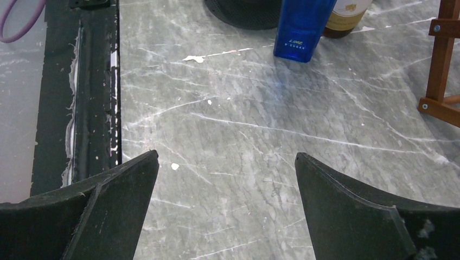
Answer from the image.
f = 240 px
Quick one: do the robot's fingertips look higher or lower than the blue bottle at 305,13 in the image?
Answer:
Lower.
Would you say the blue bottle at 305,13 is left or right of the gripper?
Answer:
Right.
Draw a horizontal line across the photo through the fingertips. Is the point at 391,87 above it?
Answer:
Yes.
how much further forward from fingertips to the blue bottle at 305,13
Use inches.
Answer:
Approximately 8.7 inches.
